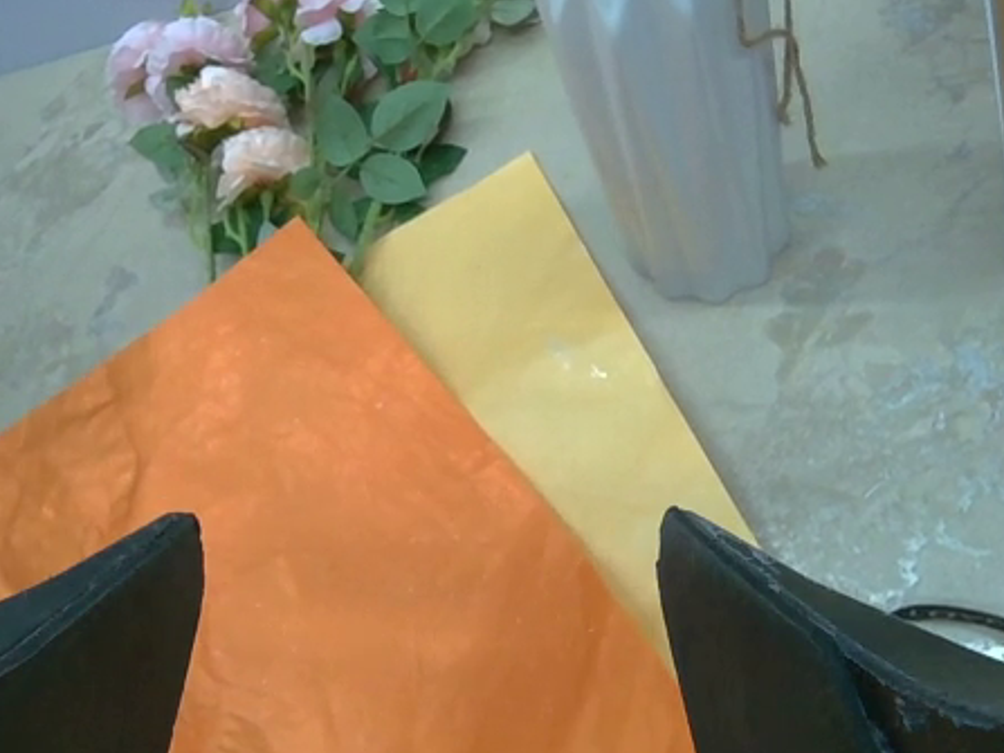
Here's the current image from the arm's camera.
**Taking x to grow rightward, would the offset dx = x_centre - x_object for the peach rose at (x=261, y=156) be positive or negative?**
positive

**If this photo were flipped top to bottom, which half would the peach rose at (x=261, y=156) appear in, right or left?**
left

